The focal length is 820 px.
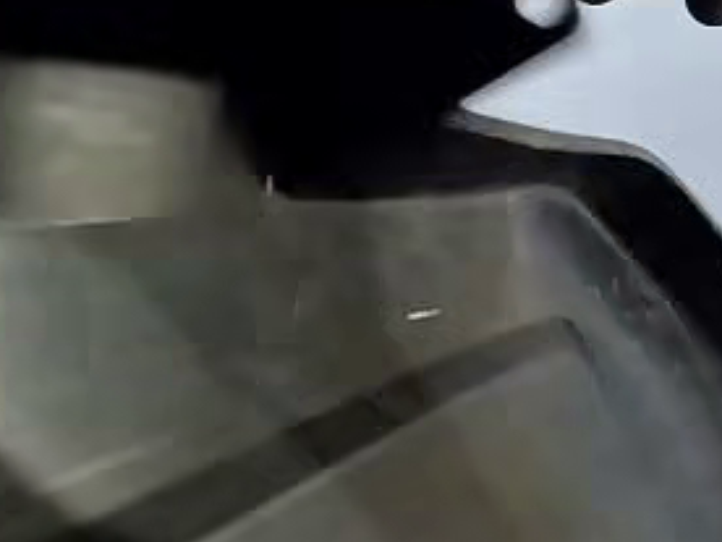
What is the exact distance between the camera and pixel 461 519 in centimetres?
12.5

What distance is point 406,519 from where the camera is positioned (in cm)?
12.1

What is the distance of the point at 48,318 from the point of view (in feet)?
0.394

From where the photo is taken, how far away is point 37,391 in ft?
0.375

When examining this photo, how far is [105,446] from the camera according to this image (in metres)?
0.114

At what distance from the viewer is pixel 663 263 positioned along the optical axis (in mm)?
179

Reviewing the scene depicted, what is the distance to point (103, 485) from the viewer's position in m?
0.111

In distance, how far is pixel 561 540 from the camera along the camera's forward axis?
0.426 feet

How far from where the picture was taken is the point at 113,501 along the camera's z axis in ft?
0.363
